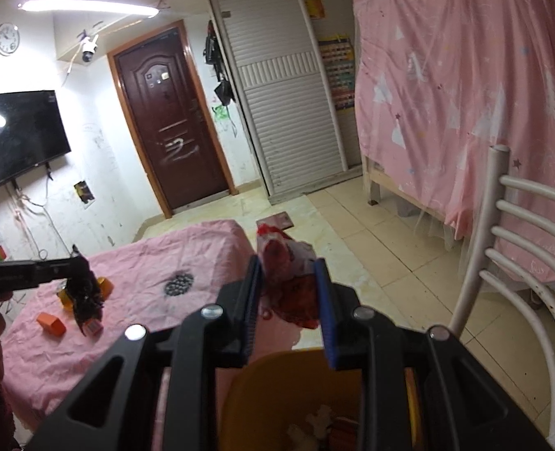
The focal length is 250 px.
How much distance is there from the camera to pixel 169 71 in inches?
85.36

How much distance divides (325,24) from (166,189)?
2377mm

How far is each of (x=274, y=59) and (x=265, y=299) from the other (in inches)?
82.60

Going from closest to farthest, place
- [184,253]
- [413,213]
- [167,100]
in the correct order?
[184,253]
[413,213]
[167,100]

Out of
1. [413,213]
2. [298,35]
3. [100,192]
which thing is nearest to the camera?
[413,213]

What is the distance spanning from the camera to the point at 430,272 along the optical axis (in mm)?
1094

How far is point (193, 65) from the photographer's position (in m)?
2.08

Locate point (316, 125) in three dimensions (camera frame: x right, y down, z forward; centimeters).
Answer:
(32.8, -85.6, 202.7)

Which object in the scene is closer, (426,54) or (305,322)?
(305,322)

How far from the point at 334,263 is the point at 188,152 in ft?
6.62

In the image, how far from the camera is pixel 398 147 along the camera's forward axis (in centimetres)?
122.3

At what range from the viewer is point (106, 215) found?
76.60 inches

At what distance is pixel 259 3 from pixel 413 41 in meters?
1.36

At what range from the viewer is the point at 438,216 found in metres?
1.05

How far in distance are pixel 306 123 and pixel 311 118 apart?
67 millimetres

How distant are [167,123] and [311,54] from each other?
1656 millimetres

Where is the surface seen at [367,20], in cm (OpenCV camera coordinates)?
(54.4, -124.2, 109.4)

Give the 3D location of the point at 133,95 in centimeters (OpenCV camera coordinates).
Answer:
(-158.8, -137.7, 215.8)

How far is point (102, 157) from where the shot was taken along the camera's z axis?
6.792 ft

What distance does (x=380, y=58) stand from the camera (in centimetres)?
112.7

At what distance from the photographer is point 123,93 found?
6.736 ft

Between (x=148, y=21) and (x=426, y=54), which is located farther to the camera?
(x=148, y=21)

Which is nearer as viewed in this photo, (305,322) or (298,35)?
(305,322)
